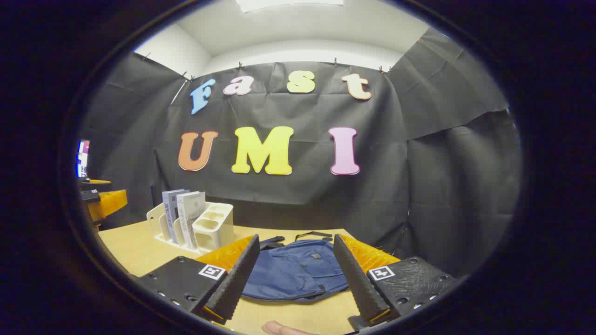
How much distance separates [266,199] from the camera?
2.662 feet

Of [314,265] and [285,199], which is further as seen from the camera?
[285,199]

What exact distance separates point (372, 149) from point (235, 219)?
91.4 centimetres

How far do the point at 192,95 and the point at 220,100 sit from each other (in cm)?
37.4

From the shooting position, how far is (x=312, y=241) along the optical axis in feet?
1.729

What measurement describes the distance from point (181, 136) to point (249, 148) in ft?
1.916

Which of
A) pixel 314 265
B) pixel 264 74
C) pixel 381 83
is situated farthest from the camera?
pixel 264 74

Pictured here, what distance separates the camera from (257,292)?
25.6 cm

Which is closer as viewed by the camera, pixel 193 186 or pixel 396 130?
pixel 396 130

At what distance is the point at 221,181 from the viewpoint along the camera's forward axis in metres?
0.825

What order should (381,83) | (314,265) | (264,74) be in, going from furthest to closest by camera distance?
(264,74) > (381,83) > (314,265)

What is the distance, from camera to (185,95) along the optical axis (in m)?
0.860

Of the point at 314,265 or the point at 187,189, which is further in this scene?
the point at 187,189

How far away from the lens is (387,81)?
696 mm

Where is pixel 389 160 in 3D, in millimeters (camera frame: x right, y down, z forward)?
(540, -135, 743)

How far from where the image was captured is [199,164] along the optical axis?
82.9 cm

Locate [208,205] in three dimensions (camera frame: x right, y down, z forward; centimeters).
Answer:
(-38.3, 12.5, 59.8)

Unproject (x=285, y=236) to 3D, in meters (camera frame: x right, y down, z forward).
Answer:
(-0.046, 0.321, 0.738)

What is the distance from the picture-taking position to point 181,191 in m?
0.474

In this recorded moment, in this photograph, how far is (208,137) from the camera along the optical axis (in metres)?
0.845

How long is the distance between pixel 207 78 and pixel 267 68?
1.762 ft

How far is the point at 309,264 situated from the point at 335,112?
35.14 inches

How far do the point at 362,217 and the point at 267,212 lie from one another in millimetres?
538
